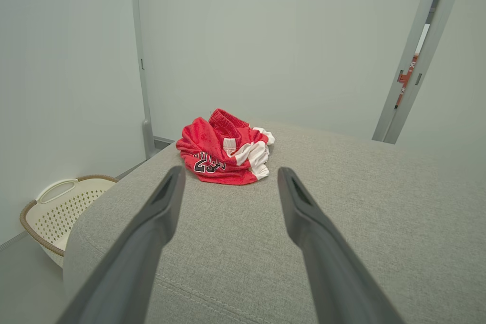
### Tell me if the red garment would slide into a 8 centimeters opening without touching the sides. (Y/N)
N.

### Say which is more distant from the camera: the basket or the red garment.
The basket, I'd say.

